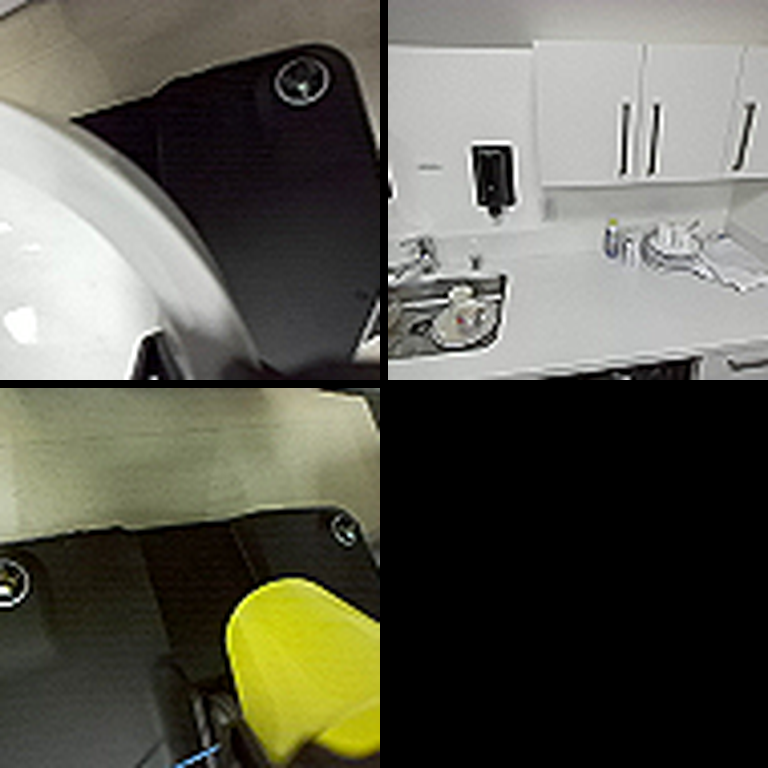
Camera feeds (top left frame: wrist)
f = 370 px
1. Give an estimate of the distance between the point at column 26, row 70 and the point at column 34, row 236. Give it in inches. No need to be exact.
About 34 in.
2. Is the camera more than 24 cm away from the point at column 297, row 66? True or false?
True
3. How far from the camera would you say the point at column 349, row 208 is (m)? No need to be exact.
0.40 m or so.
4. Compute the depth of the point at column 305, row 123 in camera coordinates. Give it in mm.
I'd say 425 mm.
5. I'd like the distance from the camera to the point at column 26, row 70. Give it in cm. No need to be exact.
Its depth is about 88 cm.
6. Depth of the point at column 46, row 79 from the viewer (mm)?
That's 859 mm.
